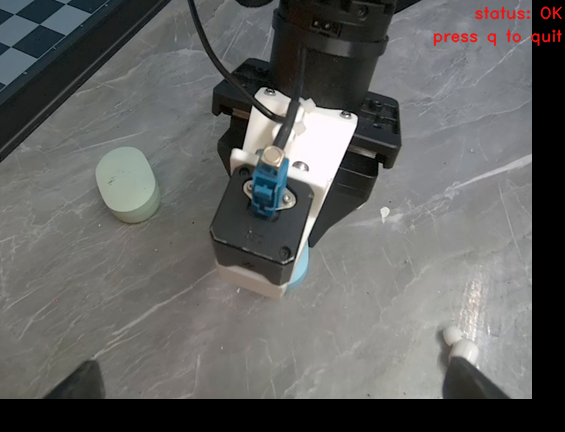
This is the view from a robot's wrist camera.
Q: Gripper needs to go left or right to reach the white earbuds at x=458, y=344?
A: right
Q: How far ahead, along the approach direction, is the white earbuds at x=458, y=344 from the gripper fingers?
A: 92 mm
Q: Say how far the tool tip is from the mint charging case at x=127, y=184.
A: 210 mm
